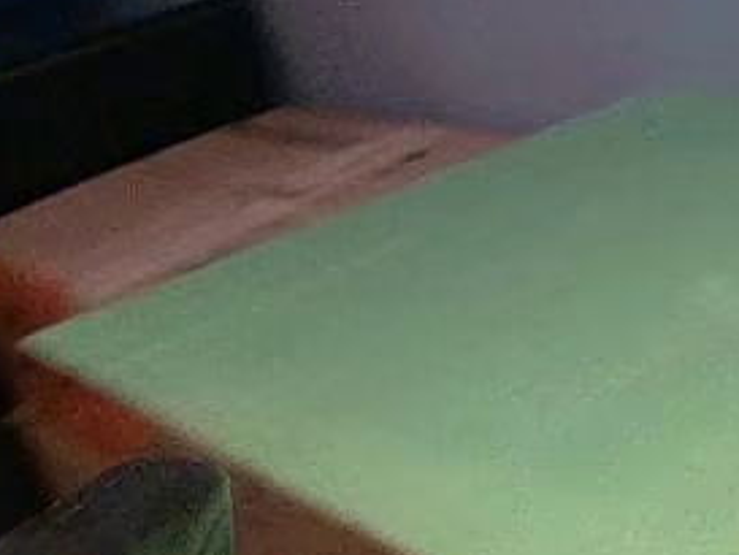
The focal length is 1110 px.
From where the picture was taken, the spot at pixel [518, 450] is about 0.35 metres away.
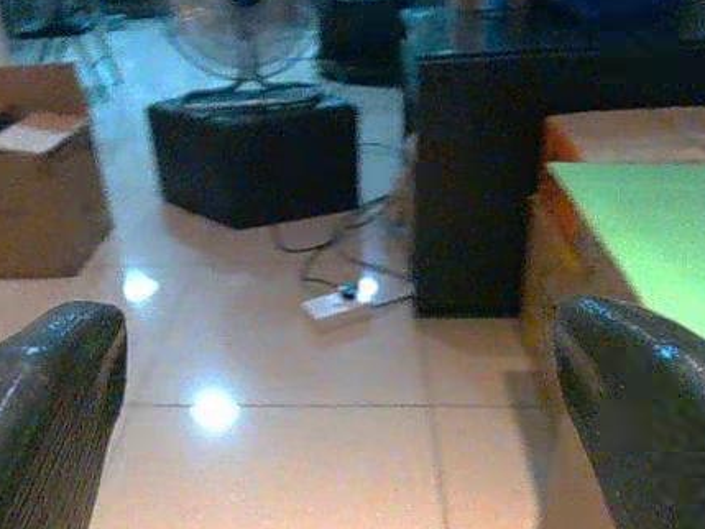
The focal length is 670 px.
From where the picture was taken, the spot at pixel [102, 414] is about 0.09 metres away.
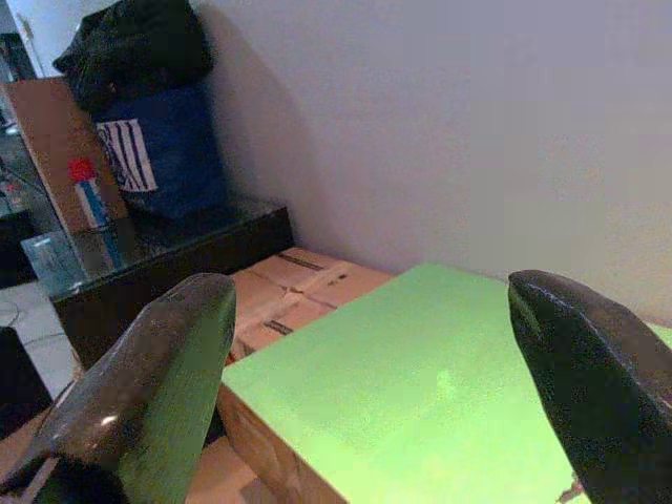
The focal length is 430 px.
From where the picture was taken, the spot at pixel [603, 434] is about 0.07 metres away.
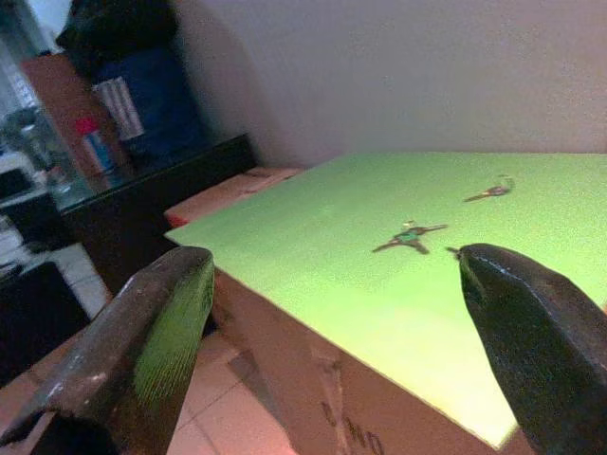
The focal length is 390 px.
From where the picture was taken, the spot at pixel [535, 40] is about 0.51 metres away.
